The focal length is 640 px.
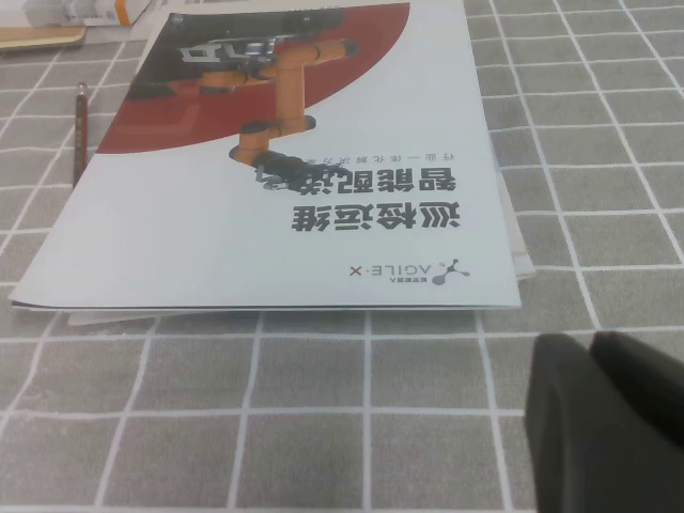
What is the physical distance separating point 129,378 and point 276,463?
74 millimetres

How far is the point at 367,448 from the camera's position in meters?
0.236

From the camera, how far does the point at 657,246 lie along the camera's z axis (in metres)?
0.299

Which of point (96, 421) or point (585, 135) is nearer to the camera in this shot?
point (96, 421)

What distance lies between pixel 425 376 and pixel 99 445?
0.127 m

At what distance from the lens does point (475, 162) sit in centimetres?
31.8

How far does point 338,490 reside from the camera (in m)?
0.226

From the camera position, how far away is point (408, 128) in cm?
34.3

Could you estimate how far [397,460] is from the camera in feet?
0.761

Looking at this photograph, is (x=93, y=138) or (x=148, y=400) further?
(x=93, y=138)

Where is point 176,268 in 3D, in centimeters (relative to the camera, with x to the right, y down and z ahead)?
(-6.8, 0.2, 28.2)

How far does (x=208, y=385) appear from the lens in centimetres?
26.0

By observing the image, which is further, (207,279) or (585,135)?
(585,135)

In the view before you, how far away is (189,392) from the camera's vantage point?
0.847ft

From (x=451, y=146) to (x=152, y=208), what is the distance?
152 millimetres

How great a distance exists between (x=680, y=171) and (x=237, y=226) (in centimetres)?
22.9

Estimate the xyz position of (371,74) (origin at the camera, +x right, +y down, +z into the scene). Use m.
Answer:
(0.023, -0.113, 0.386)

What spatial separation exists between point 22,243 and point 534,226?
0.830 ft

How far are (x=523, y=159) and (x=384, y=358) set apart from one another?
0.154 meters

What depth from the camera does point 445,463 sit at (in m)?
0.230

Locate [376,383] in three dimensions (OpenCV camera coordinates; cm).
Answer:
(1.7, 4.7, 25.5)
